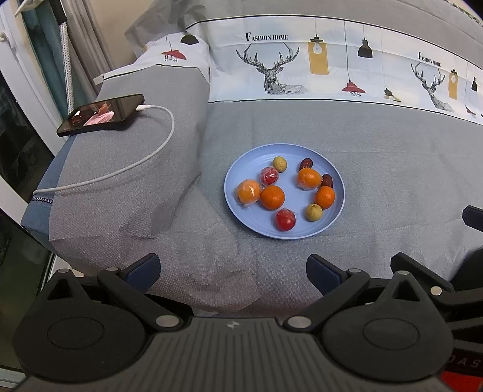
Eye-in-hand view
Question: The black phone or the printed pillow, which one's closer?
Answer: The black phone.

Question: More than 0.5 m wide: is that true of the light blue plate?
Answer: Nope.

